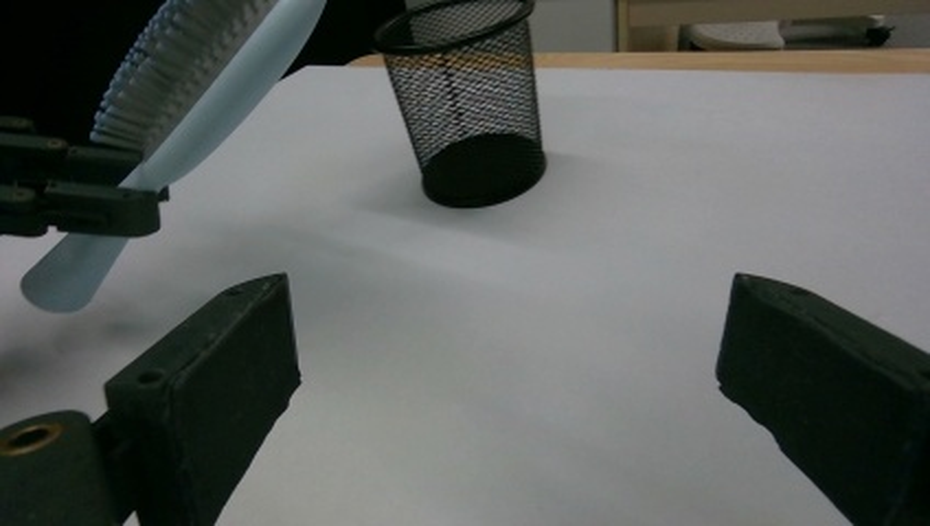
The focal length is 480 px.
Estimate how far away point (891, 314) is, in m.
0.174
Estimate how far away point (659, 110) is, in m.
0.330
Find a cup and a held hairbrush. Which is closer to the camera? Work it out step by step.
Cup: at (470, 104), depth: about 24.6 cm
Held hairbrush: at (180, 121), depth: about 20.0 cm
Compare the depths: 20.0 < 24.6
Closer: held hairbrush
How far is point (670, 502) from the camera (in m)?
0.143
